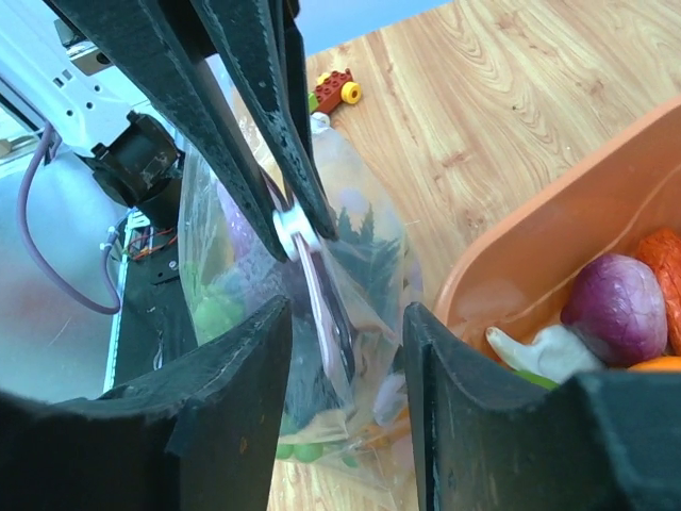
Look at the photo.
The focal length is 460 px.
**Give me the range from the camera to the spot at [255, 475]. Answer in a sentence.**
Seen from the camera, the spot at [255, 475] lies at a depth of 0.103 m.

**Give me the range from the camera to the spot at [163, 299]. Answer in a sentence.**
Seen from the camera, the spot at [163, 299] lies at a depth of 0.523 m.

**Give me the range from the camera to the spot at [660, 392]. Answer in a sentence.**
Seen from the camera, the spot at [660, 392] lies at a depth of 0.033 m.

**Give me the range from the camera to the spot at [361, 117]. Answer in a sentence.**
Seen from the camera, the spot at [361, 117] lies at a depth of 0.598 m.

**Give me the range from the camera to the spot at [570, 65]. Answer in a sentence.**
Seen from the camera, the spot at [570, 65] lies at a depth of 0.530 m.

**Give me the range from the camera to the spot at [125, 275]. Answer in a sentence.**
Seen from the camera, the spot at [125, 275] lies at a depth of 0.565 m.

